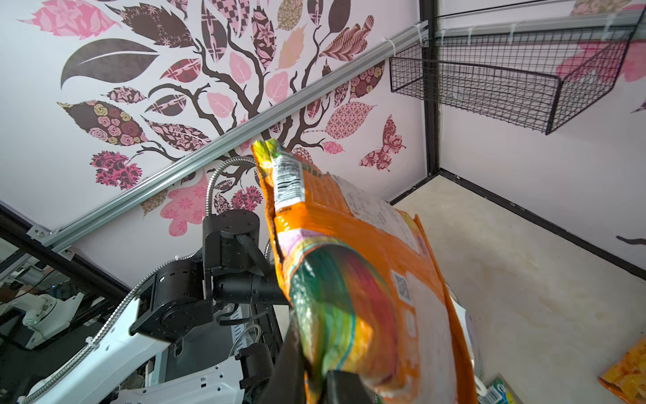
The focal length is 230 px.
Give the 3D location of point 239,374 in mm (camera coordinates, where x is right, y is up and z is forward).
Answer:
(-135, -314, 416)

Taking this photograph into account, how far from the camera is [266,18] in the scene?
472 millimetres

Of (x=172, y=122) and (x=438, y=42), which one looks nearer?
(x=172, y=122)

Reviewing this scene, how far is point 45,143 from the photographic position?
1.385 feet

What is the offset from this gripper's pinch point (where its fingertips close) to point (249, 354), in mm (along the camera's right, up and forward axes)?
(-126, -251, 352)

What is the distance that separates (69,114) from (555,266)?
1.034 meters

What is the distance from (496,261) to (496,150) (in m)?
0.285

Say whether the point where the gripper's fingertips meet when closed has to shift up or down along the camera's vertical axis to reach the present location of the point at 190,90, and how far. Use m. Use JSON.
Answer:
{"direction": "up", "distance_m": 0.248}

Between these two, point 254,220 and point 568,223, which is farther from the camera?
point 568,223

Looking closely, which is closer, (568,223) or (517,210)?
(568,223)

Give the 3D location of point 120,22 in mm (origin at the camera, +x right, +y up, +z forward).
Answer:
(-335, 275, 393)

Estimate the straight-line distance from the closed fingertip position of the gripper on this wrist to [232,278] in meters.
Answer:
0.250

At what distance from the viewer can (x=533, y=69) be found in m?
0.472

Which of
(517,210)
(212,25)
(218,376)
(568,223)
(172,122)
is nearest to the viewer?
(218,376)

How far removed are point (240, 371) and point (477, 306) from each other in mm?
512

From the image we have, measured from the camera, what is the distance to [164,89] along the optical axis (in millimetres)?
457

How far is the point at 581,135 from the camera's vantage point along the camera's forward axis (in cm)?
46.4

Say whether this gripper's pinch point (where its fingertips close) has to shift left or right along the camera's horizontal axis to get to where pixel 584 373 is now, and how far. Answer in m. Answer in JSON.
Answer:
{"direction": "right", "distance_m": 0.459}

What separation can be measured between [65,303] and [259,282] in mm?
1185

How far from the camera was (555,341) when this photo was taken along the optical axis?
16.62 inches

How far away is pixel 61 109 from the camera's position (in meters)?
0.411

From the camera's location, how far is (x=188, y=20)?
0.427 metres

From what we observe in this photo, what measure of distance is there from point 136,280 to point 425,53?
98.6 cm

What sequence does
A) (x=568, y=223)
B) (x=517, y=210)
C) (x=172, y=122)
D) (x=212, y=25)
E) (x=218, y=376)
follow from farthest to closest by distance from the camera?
(x=517, y=210) → (x=568, y=223) → (x=172, y=122) → (x=212, y=25) → (x=218, y=376)

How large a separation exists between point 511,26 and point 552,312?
1.782ft

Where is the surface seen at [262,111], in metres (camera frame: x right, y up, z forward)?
(-0.124, 0.182, 0.549)

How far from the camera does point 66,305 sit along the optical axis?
93.3 cm
